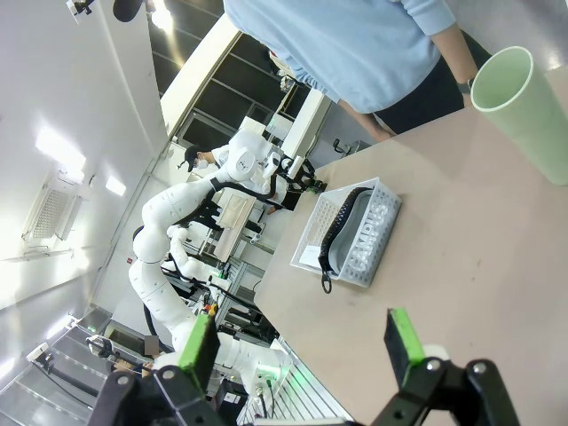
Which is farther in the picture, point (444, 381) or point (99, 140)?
point (99, 140)

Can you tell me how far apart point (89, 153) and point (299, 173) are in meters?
3.194

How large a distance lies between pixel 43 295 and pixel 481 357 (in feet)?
14.310

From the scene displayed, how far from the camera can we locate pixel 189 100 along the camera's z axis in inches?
199.87

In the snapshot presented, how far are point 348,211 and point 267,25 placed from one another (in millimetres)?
487

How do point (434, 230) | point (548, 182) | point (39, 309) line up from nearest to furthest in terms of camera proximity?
1. point (548, 182)
2. point (434, 230)
3. point (39, 309)

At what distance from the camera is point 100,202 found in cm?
406.5

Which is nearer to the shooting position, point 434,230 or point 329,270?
point 434,230

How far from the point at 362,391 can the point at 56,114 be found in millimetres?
3039

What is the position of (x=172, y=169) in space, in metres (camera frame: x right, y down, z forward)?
(-2.075, -0.938, 5.601)

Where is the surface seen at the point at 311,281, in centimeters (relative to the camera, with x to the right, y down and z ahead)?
(7.2, 16.3, 83.6)

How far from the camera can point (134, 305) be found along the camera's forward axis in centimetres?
496.4

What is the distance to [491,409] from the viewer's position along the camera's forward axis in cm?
6.8

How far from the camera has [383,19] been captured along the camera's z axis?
0.540 m

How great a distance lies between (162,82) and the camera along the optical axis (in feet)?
15.609

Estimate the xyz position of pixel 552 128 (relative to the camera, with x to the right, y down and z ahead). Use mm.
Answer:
(264, -91, 226)

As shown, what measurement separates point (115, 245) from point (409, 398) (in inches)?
230.38

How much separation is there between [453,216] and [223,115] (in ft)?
18.871

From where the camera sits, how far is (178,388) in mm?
81

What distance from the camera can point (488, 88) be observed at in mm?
281

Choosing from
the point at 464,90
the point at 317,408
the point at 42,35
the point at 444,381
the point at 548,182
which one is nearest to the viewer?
the point at 444,381

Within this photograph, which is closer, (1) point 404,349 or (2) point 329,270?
(1) point 404,349

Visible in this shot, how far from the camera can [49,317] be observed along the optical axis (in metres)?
3.393
